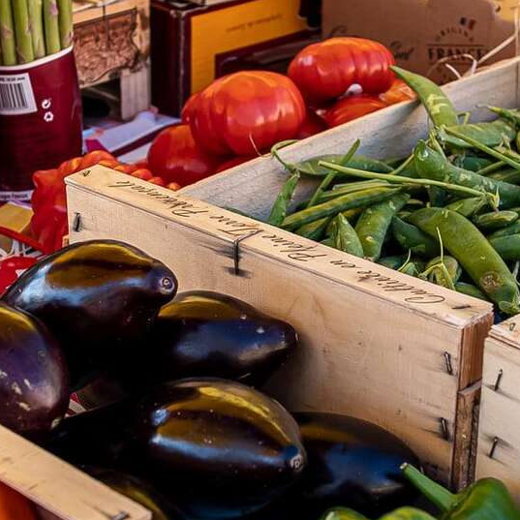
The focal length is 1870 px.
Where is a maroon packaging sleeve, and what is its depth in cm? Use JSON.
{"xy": [31, 120], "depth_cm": 133.3}
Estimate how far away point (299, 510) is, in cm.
95.8
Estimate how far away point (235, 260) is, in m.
1.040
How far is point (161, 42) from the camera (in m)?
1.526
